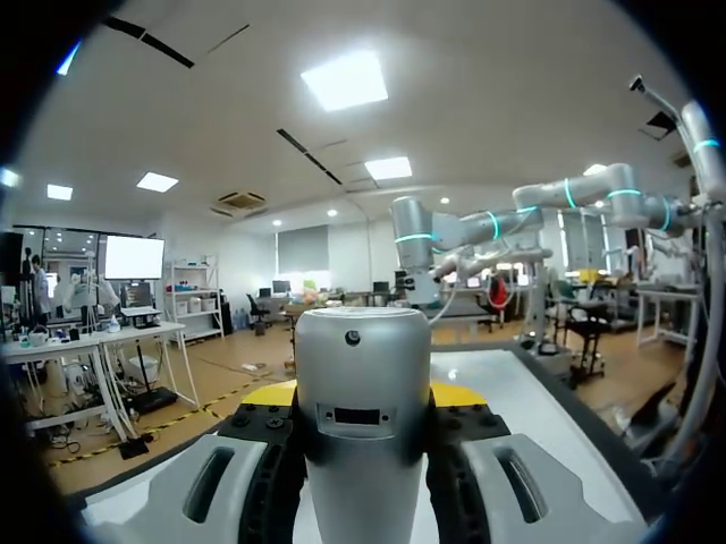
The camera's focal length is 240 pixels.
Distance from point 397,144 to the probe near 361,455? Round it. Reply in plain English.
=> Around 309 cm.
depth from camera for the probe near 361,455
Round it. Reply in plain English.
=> 7 cm.
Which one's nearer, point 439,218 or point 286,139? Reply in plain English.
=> The closer one is point 439,218.
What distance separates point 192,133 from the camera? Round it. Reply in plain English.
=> Estimated at 166 cm.
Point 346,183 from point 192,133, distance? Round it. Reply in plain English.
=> Best guess: 253 cm.
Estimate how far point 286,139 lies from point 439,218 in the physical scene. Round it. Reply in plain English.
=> approx 245 cm
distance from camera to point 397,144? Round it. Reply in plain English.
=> The camera is 260 cm from point 397,144.
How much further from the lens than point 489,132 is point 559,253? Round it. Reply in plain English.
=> Point 559,253 sits 174 cm further back.
